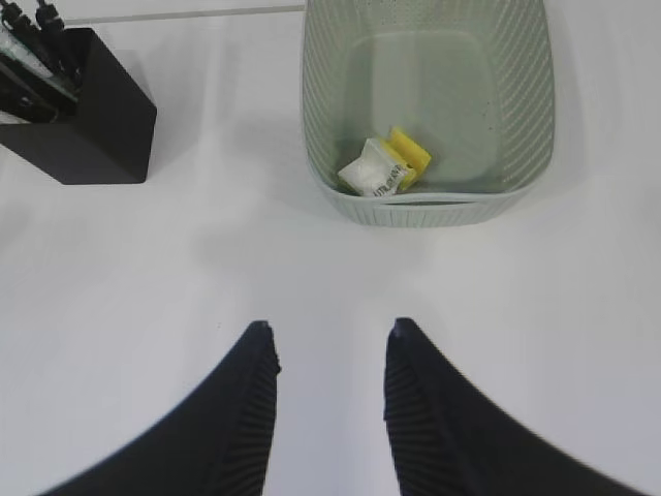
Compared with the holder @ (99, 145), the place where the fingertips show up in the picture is lower.
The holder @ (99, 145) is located 0.30m from the end effector's fingertips.
